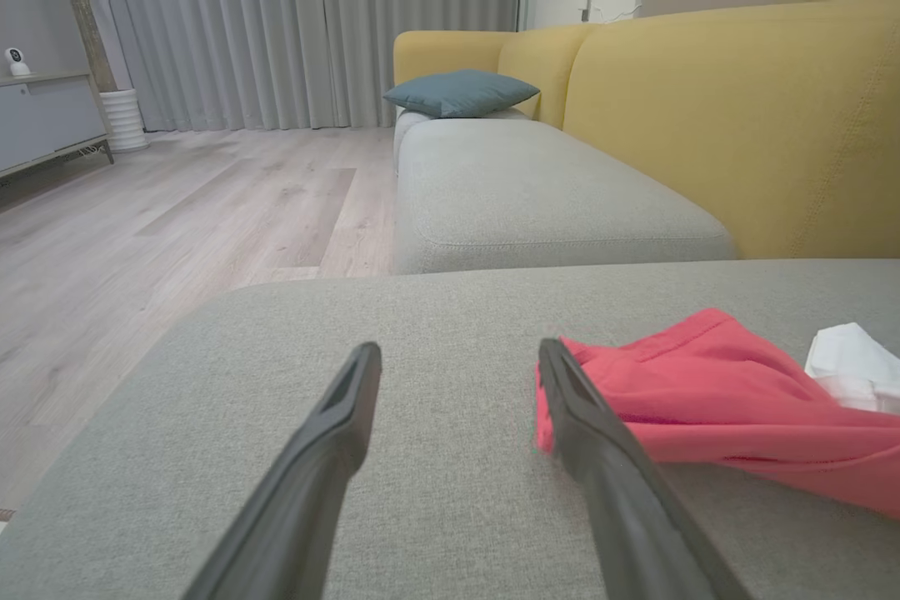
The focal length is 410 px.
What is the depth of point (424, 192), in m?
0.77
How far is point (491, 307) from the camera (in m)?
0.38
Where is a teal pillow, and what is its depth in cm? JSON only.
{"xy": [462, 94], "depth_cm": 152.9}
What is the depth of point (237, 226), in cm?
153.4
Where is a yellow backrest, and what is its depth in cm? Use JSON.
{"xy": [800, 111], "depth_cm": 58.3}
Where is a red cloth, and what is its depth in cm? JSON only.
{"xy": [718, 402], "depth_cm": 20.4}
